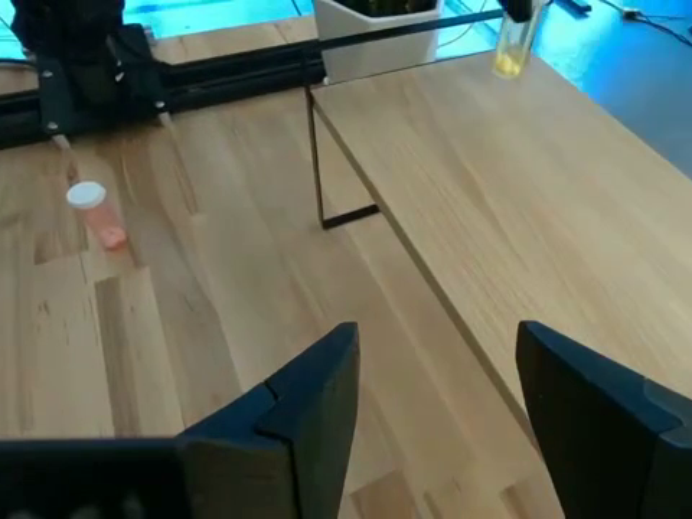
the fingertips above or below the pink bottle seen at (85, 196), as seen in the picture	below
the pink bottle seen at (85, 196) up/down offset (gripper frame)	3.0 cm down
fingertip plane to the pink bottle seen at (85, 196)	27.8 cm
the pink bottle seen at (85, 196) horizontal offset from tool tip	27.1 cm to the left
